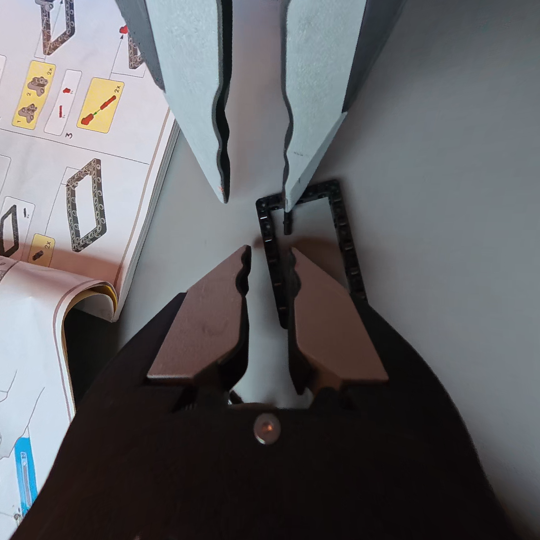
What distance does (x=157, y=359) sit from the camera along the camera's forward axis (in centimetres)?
6.8

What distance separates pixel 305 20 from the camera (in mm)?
75

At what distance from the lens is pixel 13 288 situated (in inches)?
5.31

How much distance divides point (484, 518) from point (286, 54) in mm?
134

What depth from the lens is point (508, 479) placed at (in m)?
0.129

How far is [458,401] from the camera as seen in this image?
0.135 metres

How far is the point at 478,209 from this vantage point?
139mm

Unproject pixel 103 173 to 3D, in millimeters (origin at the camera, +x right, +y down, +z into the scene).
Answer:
(-127, -74, 173)

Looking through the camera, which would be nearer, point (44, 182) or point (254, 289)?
point (254, 289)

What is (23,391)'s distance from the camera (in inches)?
5.57

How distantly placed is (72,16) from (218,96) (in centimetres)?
21.3

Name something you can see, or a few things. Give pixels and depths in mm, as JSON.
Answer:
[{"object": "open instruction booklet", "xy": [87, 146], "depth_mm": 176}, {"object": "small black pin", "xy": [287, 223], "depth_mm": 151}, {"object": "white table", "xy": [452, 175], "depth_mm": 142}]

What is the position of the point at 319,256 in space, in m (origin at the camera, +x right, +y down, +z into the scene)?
(0.033, -0.009, 0.152)

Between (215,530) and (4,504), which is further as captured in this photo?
(4,504)

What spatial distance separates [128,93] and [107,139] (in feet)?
0.128

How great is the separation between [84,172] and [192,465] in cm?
21.6

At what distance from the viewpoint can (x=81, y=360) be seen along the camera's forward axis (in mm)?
170

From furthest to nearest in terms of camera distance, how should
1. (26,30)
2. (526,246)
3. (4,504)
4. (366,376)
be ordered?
(26,30), (4,504), (526,246), (366,376)
